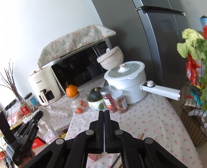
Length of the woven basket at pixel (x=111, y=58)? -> around 160 mm
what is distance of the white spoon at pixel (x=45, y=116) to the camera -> around 253 mm
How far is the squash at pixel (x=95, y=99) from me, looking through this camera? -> around 578 mm
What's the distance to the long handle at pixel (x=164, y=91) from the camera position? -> around 358 mm
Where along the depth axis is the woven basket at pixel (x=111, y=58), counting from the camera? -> around 546 mm
